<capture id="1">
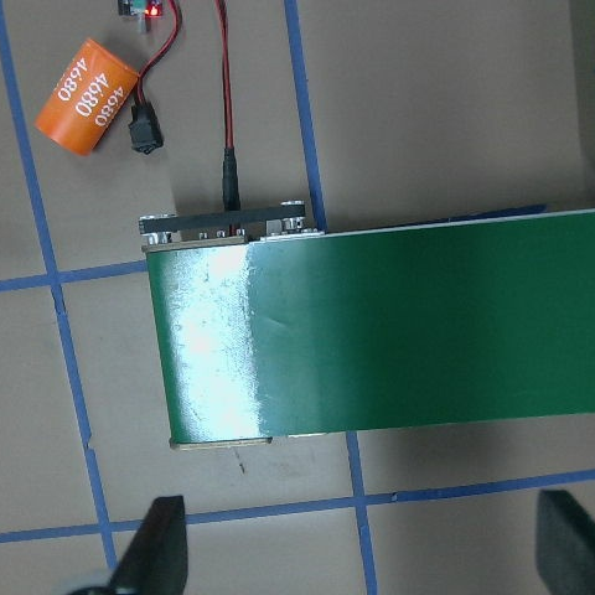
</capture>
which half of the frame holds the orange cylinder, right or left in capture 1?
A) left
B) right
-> A
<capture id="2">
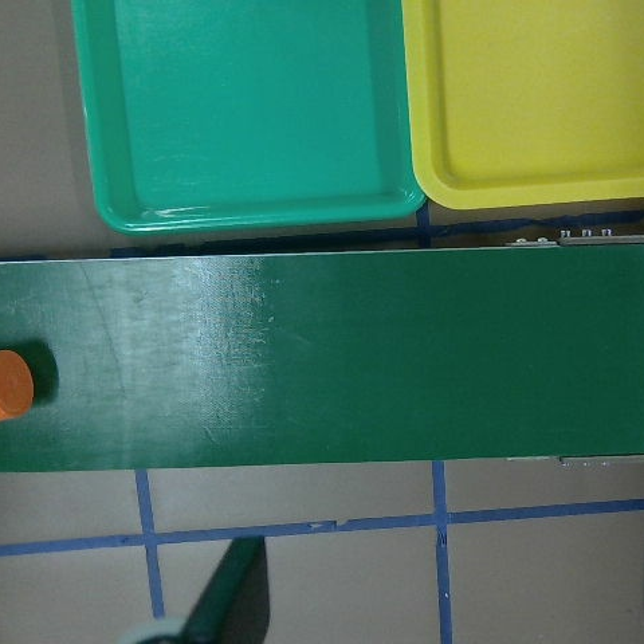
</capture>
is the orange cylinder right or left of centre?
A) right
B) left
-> B
